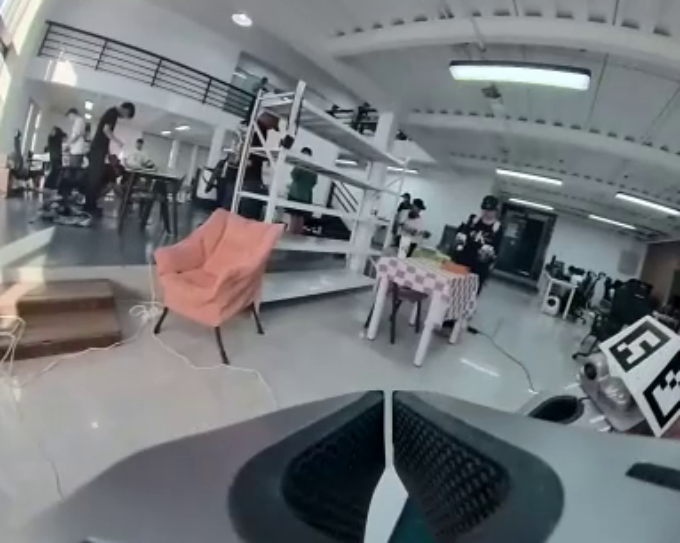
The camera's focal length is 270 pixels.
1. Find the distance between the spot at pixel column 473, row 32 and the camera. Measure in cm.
The spot at pixel column 473, row 32 lies at roughly 142.6cm from the camera.
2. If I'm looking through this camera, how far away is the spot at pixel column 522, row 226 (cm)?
The spot at pixel column 522, row 226 appears at a camera distance of 442.6cm.
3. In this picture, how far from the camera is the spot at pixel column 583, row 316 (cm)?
The camera sees the spot at pixel column 583, row 316 at a depth of 398.0cm.
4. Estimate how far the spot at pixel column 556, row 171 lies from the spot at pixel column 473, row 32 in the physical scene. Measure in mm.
From the spot at pixel column 473, row 32 to the spot at pixel column 556, row 171 it is 3543mm.
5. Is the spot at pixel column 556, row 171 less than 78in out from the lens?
Nope.
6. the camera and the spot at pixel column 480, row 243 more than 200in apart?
Nope.
